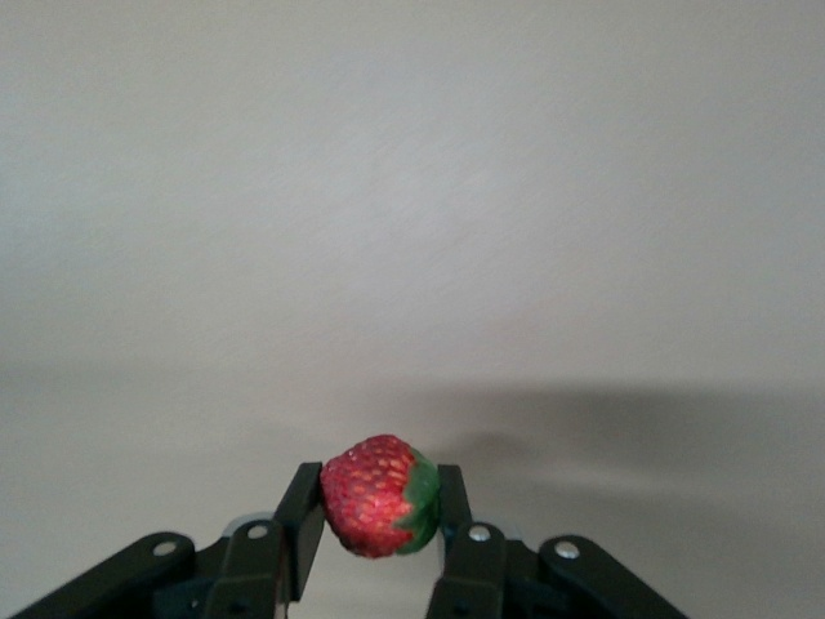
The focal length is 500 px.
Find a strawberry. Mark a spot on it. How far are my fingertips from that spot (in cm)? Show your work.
Where the fingertips would meet: pixel (382, 493), depth ≈ 16.4 cm
Strawberry: pixel (379, 486), depth ≈ 12.5 cm
Forward = object depth - fingertip depth = 12.5 - 16.4 = -3.9 cm
Right of the fingertips ≈ 0.2 cm
Down from the fingertips ≈ -1.6 cm
Distance = √(forward² + right² + down²) = √((-3.9)² + 0.2² + (-1.6)²) = 4.2 cm
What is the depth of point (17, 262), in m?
0.26
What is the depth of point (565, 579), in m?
0.10
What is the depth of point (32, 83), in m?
0.25
